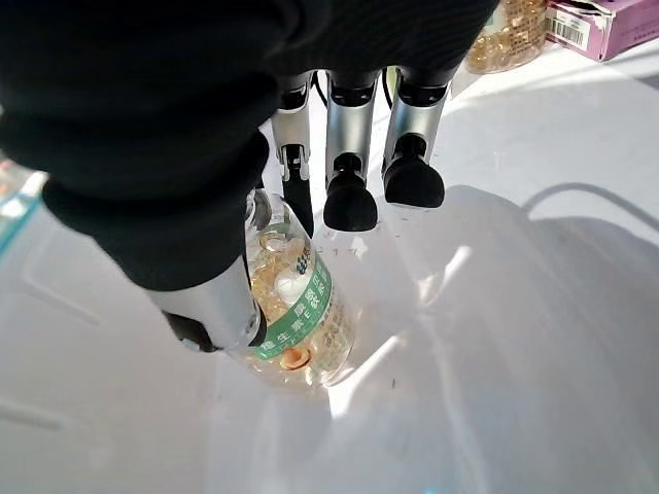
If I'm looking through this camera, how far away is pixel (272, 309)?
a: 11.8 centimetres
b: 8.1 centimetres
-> a
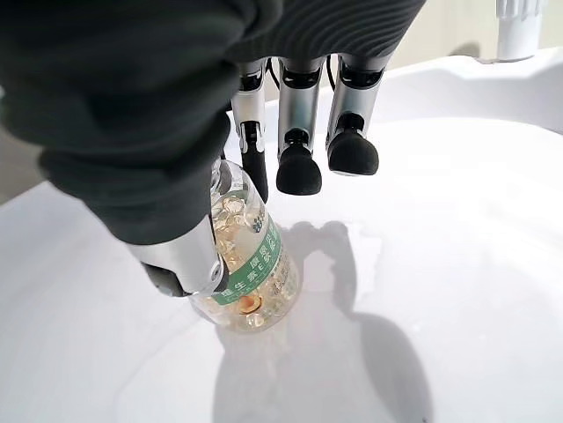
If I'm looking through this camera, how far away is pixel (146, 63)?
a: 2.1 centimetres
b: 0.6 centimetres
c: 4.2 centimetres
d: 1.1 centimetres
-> c
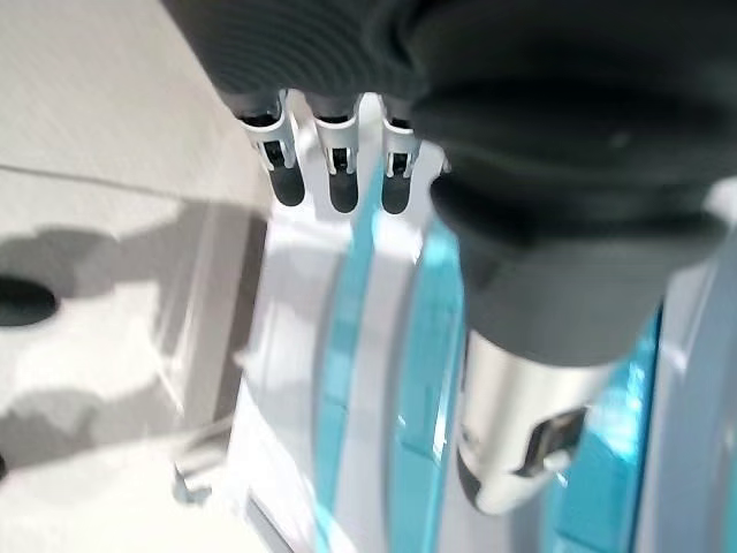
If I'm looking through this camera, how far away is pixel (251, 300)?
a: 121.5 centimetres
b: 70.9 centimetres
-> b
